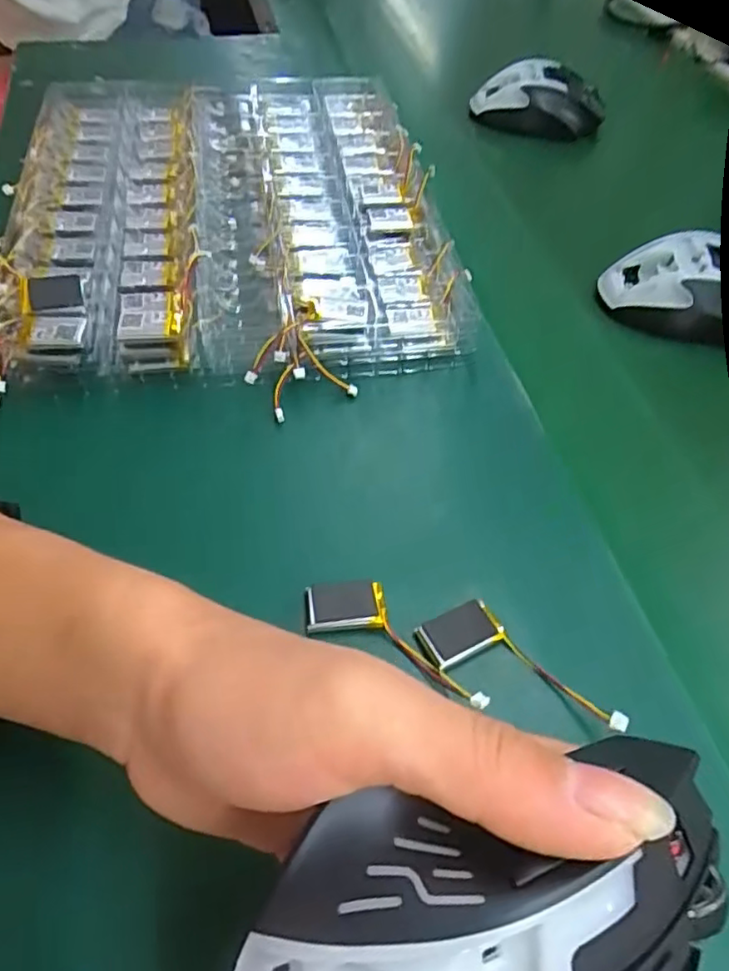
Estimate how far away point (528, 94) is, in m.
0.535
